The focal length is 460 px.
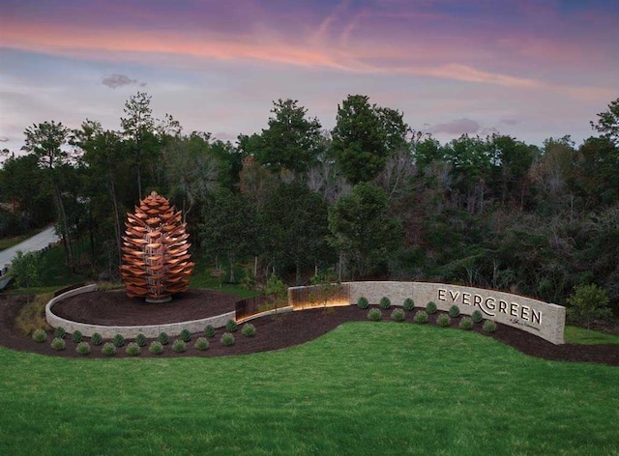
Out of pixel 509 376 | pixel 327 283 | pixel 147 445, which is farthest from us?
pixel 327 283

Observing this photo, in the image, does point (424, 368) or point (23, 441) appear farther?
point (424, 368)

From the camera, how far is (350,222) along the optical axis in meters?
32.8

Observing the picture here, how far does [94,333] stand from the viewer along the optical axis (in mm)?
25719

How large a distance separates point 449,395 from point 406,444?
5099mm

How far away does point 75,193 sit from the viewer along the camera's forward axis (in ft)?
178

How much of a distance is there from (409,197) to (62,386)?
38.2 meters

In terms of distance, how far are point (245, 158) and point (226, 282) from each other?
1088 inches

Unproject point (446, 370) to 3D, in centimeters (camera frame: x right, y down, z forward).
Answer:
(543, 566, 1822)

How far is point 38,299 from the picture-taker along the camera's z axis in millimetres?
32594

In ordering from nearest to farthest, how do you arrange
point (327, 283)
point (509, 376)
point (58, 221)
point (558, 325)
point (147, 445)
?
point (147, 445), point (509, 376), point (558, 325), point (327, 283), point (58, 221)

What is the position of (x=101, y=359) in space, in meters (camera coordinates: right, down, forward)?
(-10.21, 6.47, 22.48)

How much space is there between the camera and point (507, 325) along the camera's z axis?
25578 mm

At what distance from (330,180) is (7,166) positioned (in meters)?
53.0

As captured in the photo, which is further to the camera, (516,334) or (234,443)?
(516,334)

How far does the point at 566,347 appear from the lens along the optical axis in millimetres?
21547

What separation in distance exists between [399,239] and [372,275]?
33.7 ft

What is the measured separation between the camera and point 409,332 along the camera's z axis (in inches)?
994

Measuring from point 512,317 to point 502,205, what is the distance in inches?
1304

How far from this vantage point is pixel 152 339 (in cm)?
2606

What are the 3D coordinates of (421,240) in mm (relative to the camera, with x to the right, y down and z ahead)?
(10915, 1181, 44844)

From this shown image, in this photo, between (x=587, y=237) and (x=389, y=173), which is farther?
(x=389, y=173)

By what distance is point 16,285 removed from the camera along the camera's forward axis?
40594 millimetres
